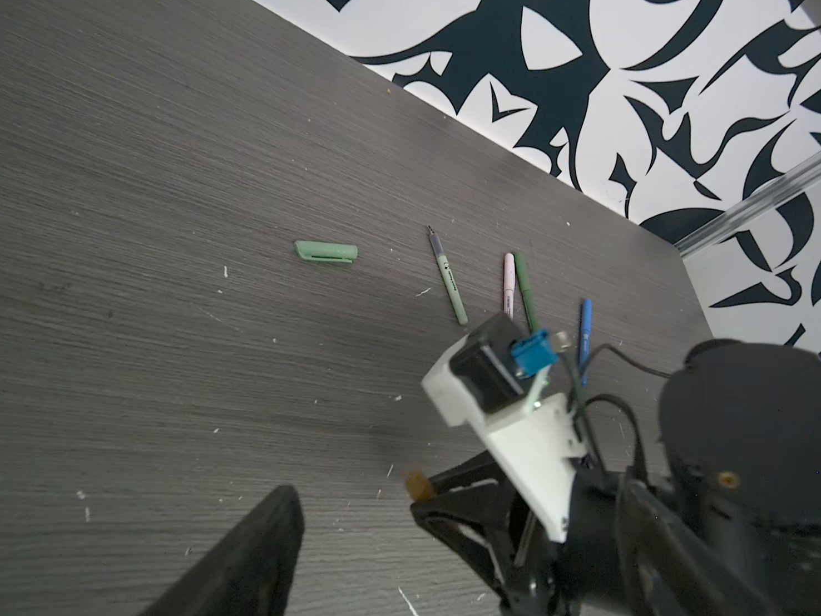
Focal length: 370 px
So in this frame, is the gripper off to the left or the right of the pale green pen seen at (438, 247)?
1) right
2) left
1
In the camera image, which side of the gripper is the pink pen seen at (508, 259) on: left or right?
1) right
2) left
1
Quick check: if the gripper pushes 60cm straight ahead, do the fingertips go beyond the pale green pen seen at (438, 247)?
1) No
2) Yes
2
